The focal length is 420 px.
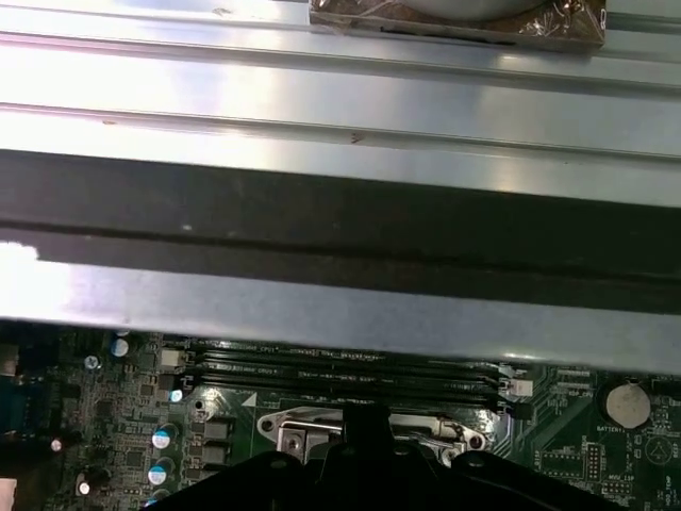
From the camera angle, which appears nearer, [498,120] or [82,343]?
[82,343]

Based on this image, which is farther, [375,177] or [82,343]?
[375,177]

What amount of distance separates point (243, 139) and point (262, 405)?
0.138 meters

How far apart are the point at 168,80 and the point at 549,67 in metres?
0.210

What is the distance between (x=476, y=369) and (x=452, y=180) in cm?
10.4

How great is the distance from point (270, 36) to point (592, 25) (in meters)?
0.174

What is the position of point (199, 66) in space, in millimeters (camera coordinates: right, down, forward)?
(-76, -106, 229)

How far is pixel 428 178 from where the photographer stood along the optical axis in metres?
0.232

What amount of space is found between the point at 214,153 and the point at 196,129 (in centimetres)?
1.7

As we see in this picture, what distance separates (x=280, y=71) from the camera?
230mm

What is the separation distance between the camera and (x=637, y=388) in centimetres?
18.7

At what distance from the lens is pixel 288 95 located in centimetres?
23.0

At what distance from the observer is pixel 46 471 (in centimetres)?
17.5

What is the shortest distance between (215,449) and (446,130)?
7.75 inches

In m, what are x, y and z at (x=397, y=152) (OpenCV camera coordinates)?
(0.033, -0.059, 0.233)

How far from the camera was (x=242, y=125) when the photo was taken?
0.230m

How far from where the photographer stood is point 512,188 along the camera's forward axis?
0.232 meters

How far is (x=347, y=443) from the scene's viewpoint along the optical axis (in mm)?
118

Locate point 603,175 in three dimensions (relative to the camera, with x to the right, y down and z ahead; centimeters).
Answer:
(14.7, -4.7, 23.2)

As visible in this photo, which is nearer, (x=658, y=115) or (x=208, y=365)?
(x=208, y=365)

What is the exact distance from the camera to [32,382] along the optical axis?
0.612 feet
